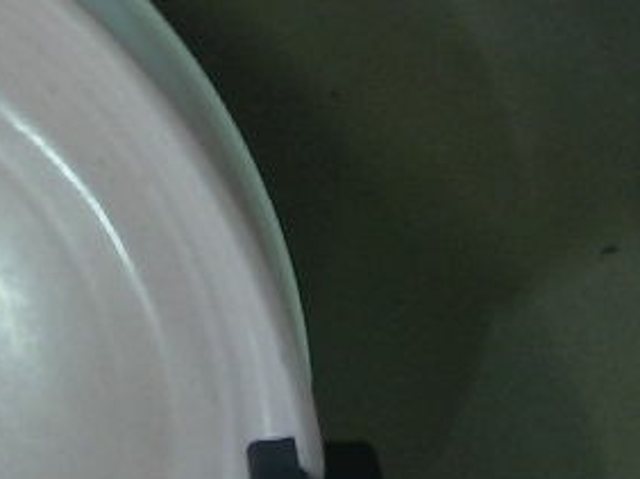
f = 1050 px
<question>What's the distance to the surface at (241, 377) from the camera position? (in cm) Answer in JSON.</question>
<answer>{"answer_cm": 16.4}</answer>
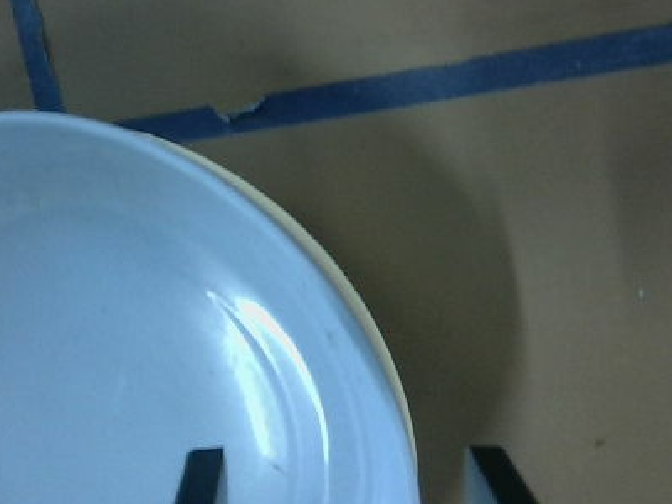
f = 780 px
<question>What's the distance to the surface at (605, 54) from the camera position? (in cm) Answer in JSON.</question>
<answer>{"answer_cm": 20.4}</answer>
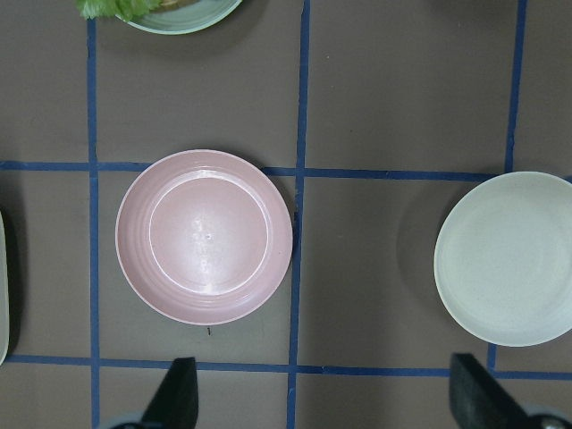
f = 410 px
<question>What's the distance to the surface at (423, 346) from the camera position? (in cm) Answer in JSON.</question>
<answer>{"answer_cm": 50.7}</answer>
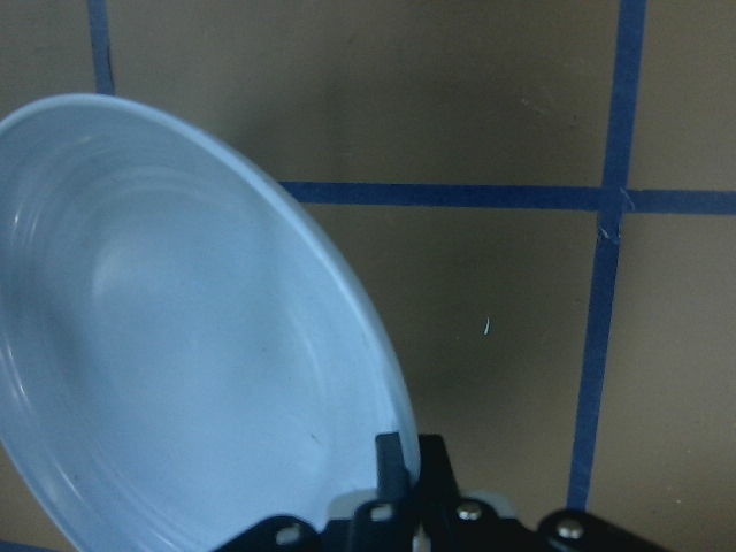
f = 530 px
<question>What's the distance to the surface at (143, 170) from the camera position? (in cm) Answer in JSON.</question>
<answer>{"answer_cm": 16.4}</answer>
